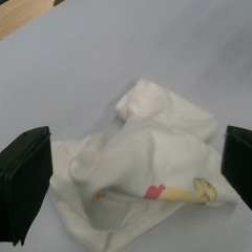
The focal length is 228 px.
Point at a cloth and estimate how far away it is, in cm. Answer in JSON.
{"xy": [142, 158], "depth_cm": 18.9}
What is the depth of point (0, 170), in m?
0.065
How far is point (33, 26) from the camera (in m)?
0.367
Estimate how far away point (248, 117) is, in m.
0.310
